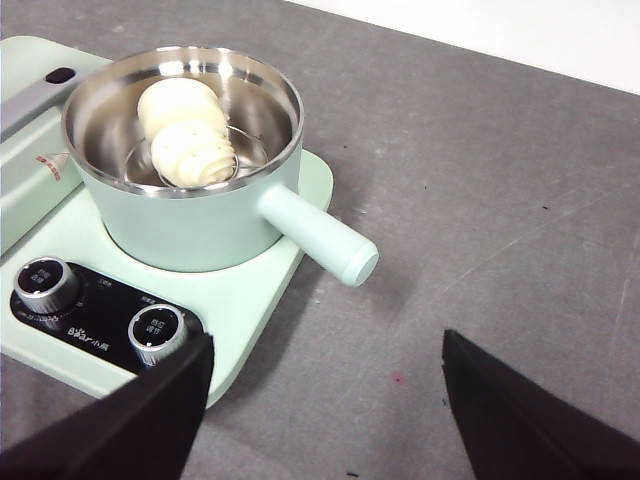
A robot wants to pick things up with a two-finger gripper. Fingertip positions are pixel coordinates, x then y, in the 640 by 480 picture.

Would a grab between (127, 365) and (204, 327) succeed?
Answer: Yes

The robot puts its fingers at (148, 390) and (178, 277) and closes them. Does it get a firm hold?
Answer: No

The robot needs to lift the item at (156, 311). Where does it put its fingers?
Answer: [[103, 321], [220, 354]]

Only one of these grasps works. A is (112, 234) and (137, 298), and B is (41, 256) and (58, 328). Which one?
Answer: B

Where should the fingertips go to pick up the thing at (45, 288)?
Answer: [[11, 267], [91, 314]]

